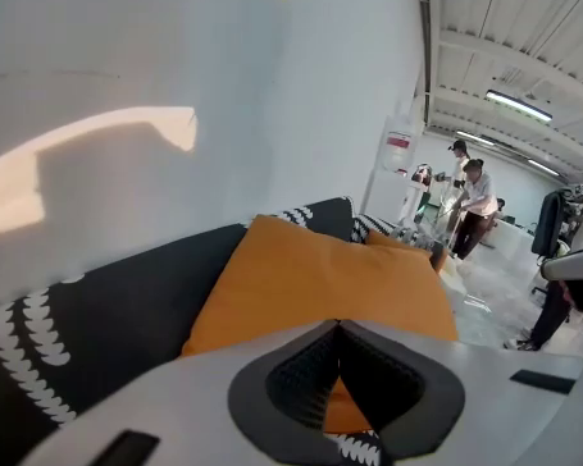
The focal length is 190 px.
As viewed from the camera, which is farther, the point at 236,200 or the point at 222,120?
the point at 236,200

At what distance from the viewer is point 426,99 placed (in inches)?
128.33

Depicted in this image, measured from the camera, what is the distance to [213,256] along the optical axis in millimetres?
416

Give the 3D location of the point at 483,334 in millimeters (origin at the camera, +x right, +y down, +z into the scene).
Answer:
(1469, 845, 960)

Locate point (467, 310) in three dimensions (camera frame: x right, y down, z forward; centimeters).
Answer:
(150.5, 71.5, 120.3)

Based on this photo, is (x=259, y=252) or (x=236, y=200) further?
(x=236, y=200)

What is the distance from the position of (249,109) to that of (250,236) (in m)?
0.287

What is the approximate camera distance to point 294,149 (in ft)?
1.892

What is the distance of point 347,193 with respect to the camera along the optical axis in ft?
3.727

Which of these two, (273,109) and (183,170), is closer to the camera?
(183,170)

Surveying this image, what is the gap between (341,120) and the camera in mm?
736

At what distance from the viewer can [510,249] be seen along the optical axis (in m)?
2.389

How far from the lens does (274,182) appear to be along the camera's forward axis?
1.872 feet

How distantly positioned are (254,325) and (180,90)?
40.3 centimetres

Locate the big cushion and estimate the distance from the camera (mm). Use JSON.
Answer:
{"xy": [308, 284], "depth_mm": 327}

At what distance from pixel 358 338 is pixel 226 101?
0.445 m

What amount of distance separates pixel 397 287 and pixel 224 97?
0.511 metres

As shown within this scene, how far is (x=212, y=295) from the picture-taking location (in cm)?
33.4
